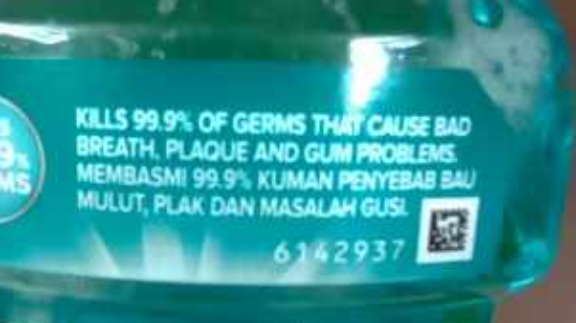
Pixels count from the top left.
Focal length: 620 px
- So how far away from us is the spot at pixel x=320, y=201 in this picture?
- 54 mm
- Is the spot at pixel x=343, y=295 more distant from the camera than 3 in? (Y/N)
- N
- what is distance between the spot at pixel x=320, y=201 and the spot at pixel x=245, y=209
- 6 mm
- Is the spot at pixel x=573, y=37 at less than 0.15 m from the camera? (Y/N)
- N
